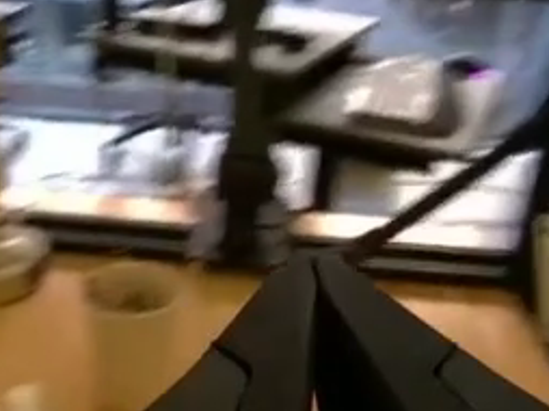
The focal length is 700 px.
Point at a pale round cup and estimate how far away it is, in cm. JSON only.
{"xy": [132, 288], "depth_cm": 63.6}
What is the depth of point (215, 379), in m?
0.067
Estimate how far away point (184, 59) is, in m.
1.290
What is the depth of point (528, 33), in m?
3.560
